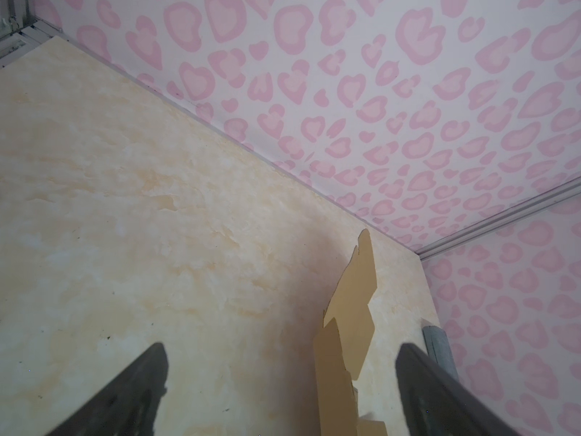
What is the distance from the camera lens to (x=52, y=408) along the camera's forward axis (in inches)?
8.93

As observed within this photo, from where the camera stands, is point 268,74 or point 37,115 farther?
point 268,74

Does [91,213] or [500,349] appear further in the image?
[500,349]

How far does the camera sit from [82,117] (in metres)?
0.374

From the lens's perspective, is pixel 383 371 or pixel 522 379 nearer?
pixel 383 371

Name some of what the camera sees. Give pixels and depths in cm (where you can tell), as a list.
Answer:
- sheet [353, 313]
- grey rectangular block [435, 340]: 65.7 cm

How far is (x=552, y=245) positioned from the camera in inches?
27.00

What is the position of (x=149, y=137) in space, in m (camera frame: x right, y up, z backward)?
(-0.258, 0.138, -0.434)

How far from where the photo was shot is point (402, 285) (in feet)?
2.434

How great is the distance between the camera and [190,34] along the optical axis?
1.448 ft

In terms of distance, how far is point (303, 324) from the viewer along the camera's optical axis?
453 millimetres

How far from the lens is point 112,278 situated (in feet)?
0.997

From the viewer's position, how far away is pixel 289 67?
48.4 centimetres

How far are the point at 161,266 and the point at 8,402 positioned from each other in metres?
0.178

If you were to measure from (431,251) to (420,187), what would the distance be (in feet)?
1.016

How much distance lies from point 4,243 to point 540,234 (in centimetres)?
111.3

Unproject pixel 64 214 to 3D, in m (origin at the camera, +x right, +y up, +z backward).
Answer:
(-0.292, 0.004, -0.302)

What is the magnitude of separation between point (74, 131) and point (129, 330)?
291 mm
